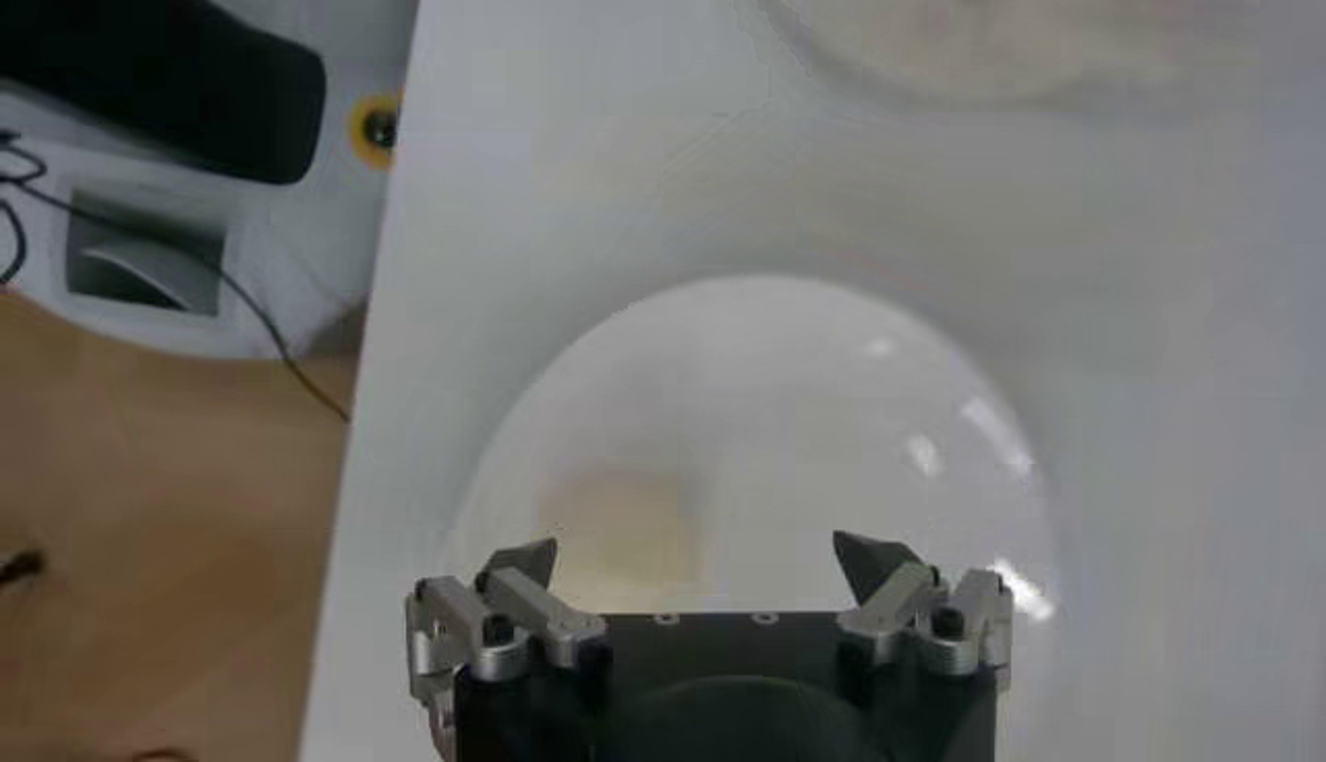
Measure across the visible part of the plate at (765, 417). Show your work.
True size ≈ 27.3 cm
Opposite edges: (506, 421), (1036, 489)
Size in the image = √((1036 - 506)² + (489 - 421)²) = 534 px
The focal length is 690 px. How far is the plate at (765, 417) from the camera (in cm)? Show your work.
Depth = focal length · true size / size in the image = 690 · 27.3 / 534 = 35.3 cm
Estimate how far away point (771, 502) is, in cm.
36.1
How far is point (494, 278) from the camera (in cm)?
34.7
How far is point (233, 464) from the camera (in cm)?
99.5
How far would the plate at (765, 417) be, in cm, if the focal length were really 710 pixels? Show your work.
Depth = focal length · true size / size in the image = 710 · 27.3 / 534 = 36.3 cm
